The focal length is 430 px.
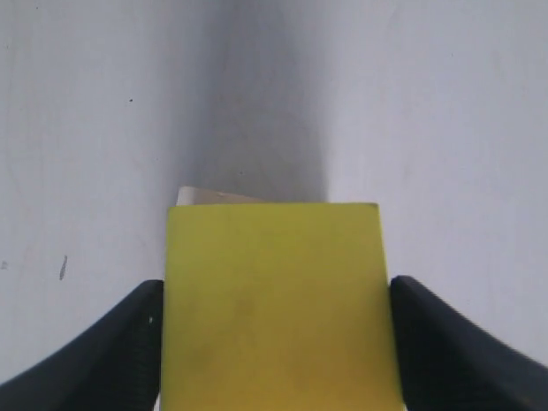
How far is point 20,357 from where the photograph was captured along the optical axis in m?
0.251

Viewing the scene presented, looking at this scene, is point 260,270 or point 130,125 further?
point 130,125

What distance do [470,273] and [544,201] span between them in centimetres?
6.6

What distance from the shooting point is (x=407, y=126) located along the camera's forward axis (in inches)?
10.53

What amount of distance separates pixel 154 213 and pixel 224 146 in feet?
0.188

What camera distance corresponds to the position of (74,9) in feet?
0.837

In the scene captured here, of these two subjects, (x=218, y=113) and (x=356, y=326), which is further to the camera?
(x=218, y=113)

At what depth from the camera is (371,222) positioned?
0.123 m

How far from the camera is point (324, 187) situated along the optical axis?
26.5cm

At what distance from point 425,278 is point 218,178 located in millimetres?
139

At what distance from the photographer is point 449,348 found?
83 millimetres

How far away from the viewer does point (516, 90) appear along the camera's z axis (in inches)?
10.80

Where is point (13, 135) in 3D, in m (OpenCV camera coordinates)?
(-0.150, -0.040, 0.251)

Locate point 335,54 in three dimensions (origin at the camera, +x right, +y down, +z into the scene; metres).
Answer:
(0.038, -0.093, 0.266)

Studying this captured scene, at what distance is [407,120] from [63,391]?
243 millimetres

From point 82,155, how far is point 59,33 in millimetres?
73

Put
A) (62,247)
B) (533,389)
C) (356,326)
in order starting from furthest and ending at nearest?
(62,247) → (356,326) → (533,389)

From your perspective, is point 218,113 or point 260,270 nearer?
point 260,270

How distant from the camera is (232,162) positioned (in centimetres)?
26.1

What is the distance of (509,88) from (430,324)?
0.235 meters

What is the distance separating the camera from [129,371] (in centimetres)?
7.6

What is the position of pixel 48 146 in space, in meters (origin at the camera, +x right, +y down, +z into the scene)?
(-0.131, -0.034, 0.253)

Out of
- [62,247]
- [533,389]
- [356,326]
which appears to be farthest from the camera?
[62,247]
